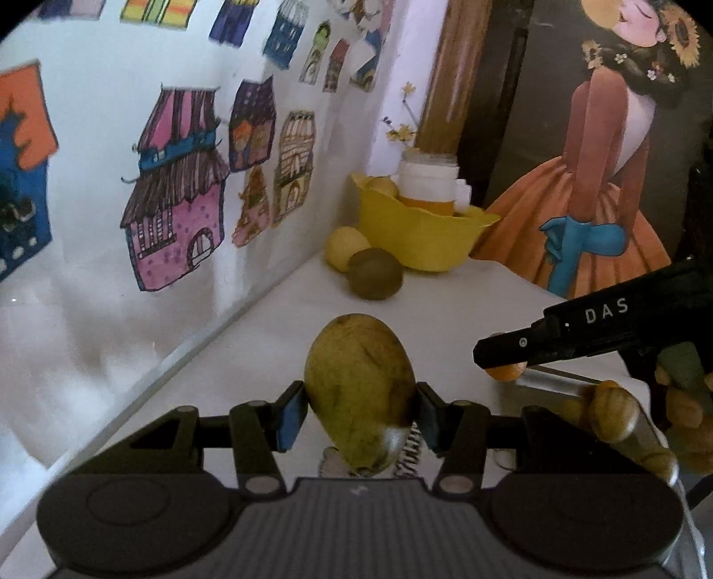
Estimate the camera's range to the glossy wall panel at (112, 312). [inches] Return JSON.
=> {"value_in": 5.1}
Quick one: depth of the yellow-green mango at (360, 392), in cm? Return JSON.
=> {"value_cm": 12.6}
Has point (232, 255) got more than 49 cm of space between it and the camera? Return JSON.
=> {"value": false}
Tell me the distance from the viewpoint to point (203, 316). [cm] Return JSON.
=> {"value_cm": 20.5}
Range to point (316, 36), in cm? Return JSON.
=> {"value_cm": 20.4}
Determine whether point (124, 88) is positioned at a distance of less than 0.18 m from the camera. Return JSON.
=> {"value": true}
